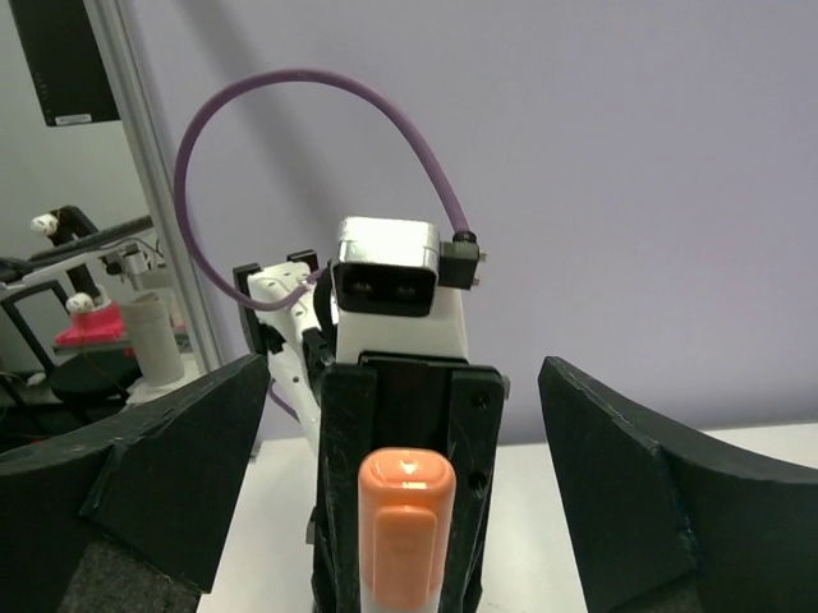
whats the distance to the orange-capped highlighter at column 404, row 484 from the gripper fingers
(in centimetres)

3.9 cm

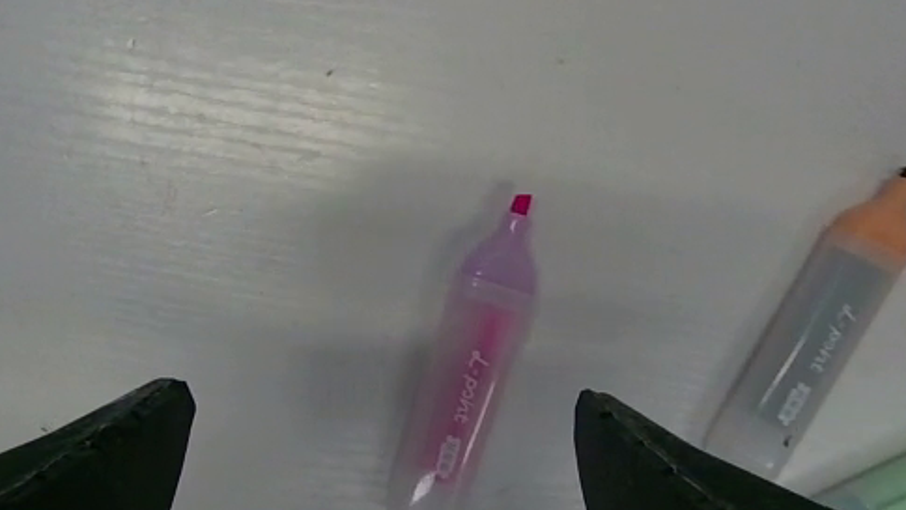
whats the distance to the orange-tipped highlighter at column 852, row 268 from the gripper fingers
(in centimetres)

14.8 cm

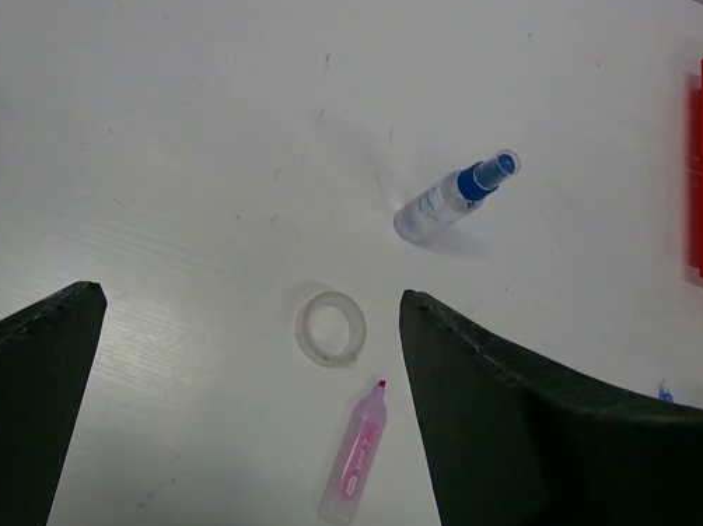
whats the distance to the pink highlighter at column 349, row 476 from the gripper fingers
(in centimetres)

28.5 cm

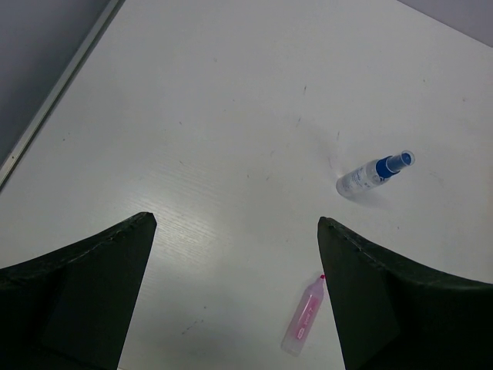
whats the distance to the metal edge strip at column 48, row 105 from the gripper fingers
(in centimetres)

36.8 cm

